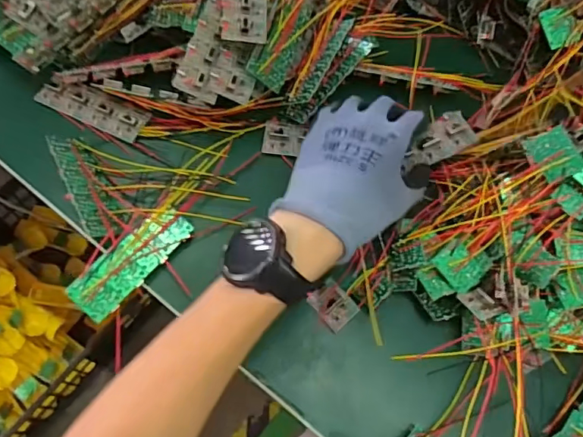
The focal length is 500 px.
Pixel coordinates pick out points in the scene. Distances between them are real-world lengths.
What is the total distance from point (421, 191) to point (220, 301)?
0.184m

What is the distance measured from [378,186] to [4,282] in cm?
90.8

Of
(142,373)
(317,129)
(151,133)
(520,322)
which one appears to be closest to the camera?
(142,373)

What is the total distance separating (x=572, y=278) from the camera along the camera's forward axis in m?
0.372

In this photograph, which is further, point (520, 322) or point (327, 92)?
point (327, 92)

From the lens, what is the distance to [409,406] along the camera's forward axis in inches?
14.92

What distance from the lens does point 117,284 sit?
0.388 metres

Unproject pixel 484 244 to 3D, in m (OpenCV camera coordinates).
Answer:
(0.145, 0.019, 0.379)

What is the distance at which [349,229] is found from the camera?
0.352 meters

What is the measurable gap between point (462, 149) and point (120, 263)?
0.298m

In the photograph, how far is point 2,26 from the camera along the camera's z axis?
17.38 inches

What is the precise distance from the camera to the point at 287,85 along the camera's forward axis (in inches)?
18.18

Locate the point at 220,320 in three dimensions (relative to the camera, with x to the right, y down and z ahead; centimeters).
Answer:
(-4.6, 6.7, 32.9)

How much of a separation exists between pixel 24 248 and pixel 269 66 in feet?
3.056

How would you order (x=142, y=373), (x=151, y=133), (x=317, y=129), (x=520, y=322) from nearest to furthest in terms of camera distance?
(x=142, y=373)
(x=520, y=322)
(x=317, y=129)
(x=151, y=133)

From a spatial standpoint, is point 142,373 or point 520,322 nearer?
point 142,373

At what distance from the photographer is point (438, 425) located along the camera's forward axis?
36.3cm

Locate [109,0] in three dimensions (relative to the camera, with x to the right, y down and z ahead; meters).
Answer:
(-0.159, -0.191, 0.443)

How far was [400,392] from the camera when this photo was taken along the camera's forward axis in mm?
382

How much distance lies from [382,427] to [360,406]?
2.2cm

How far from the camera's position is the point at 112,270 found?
38.9cm
